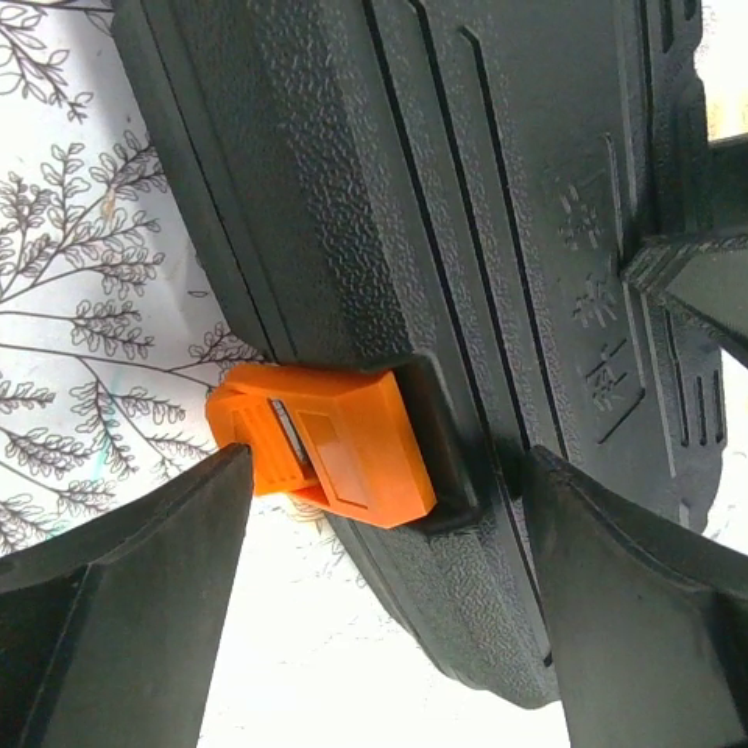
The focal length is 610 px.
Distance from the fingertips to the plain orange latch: 25 mm.
